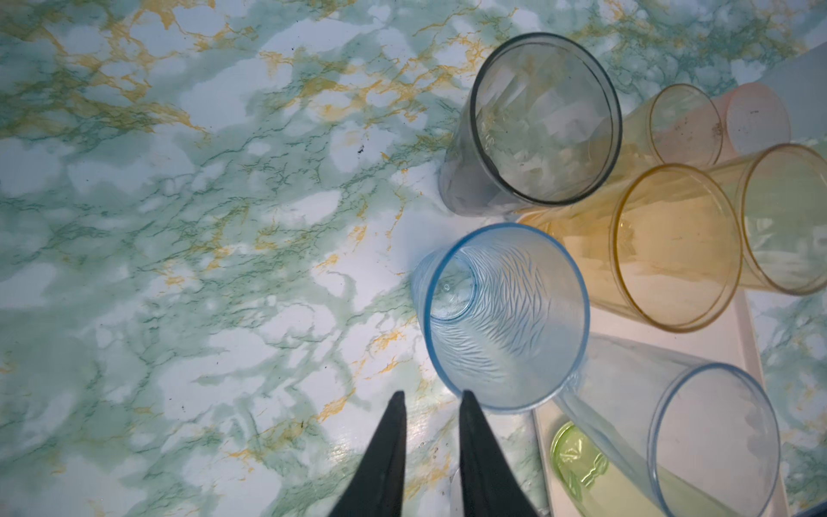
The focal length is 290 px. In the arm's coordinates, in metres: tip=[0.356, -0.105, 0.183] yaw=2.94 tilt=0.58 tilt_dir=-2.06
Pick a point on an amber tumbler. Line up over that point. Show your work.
Amber tumbler: at (773, 184)
Where the gripper would land: (392, 318)
Error right in the image ~ 0.242 m
Error up in the image ~ 0.092 m
Image right, in the arm's axes = (cos(yaw), sin(yaw)) = (cos(2.94), sin(2.94)) = (-0.980, 0.200)
Image up, in the arm's axes = (-sin(yaw), cos(yaw)) = (-0.200, -0.980)
Move = error right * image right + error up * image up = 0.242 * (-0.980, 0.200) + 0.092 * (-0.200, -0.980) = (-0.256, -0.042) m
Target = tip + move = (0.356, -0.105) + (-0.256, -0.042) = (0.100, -0.147) m
Distance to move = sqrt((-0.256)**2 + (-0.042)**2) = 0.259 m
Lined up before the move (within 0.02 m)? 0.259 >= 0.02, so no
